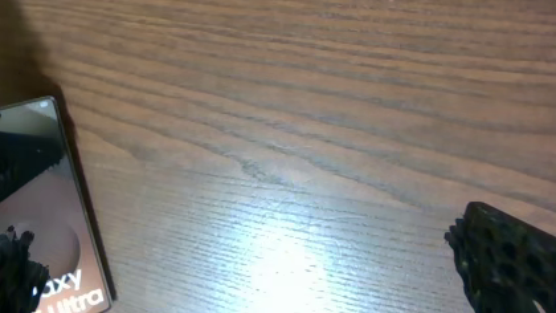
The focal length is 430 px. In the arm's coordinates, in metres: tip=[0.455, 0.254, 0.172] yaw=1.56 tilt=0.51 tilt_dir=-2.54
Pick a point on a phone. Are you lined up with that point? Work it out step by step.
Phone: at (46, 211)
Going straight down, the gripper lands at: (317, 151)
Error right in the image ≈ -0.193 m
Error up in the image ≈ -0.051 m
Image right, in the arm's axes = (cos(yaw), sin(yaw)) = (cos(1.56), sin(1.56)) = (0.011, 1.000)
Image up, in the arm's axes = (-sin(yaw), cos(yaw)) = (-1.000, 0.011)
Move = error right × image right + error up × image up = -0.193 × (0.011, 1.000) + (-0.051) × (-1.000, 0.011) = (0.049, -0.194) m
New position = tip + move = (0.455, 0.254) + (0.049, -0.194) = (0.504, 0.060) m
Length of the move = √(0.049² + (-0.194)²) = 0.200 m
Lined up (within 0.02 m)? 0.200 ≥ 0.02, so no
